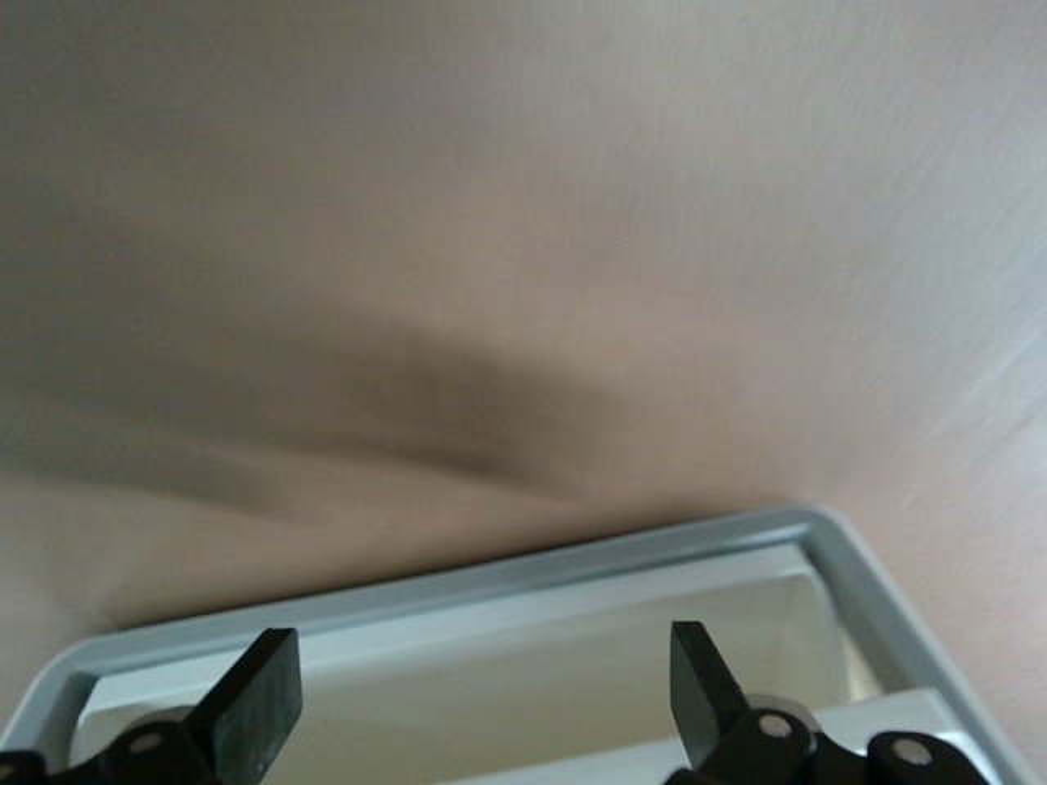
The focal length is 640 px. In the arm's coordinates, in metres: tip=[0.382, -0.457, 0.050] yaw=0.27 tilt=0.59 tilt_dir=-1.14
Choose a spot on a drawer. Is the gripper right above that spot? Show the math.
Drawer: at (491, 628)
Where the gripper would land: (477, 480)
Error right in the picture: about 0.001 m
Error up in the picture: about -0.045 m
Picture right, in the arm's axes = (cos(yaw), sin(yaw)) = (cos(0.27), sin(0.27)) = (0.964, 0.267)
Picture up, in the arm's axes = (-sin(yaw), cos(yaw)) = (-0.267, 0.964)
Move = error right * picture right + error up * picture up = 0.001 * (0.964, 0.267) + (-0.045) * (-0.267, 0.964) = (0.013, -0.043) m
Target = tip + move = (0.382, -0.457) + (0.013, -0.043) = (0.395, -0.500) m
Distance to move = sqrt(0.013^2 + (-0.043)^2) = 0.045 m
Lined up (within 0.02 m)? 0.045 >= 0.02, so no
